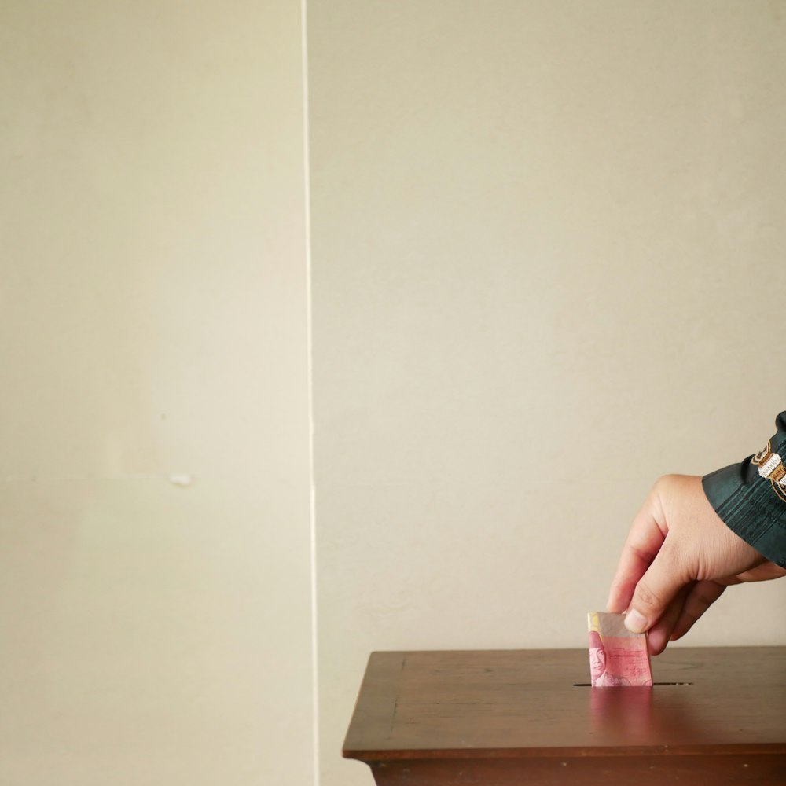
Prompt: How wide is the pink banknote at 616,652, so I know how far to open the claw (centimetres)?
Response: To fit around the pink banknote at 616,652, the fingers should spread 6.1cm.

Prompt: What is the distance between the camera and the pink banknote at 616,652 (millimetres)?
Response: The depth of the pink banknote at 616,652 is 929mm.

